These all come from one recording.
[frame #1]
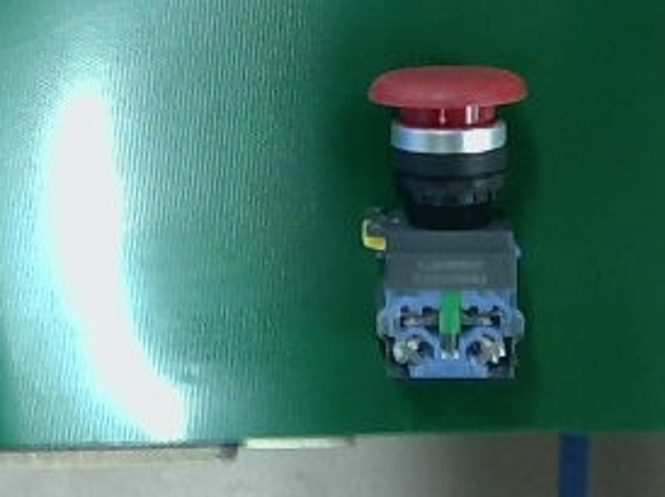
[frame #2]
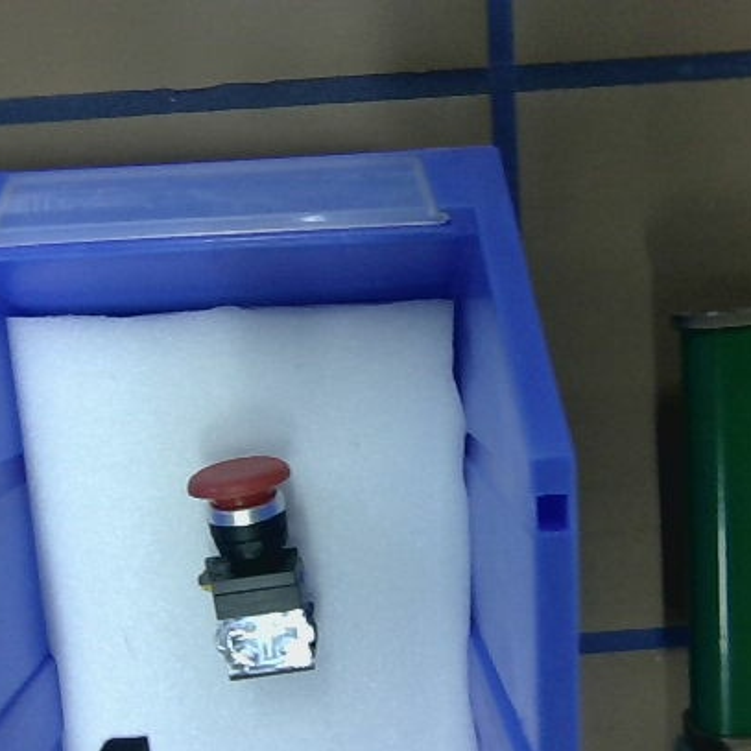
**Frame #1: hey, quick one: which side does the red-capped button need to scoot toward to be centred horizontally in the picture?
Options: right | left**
left

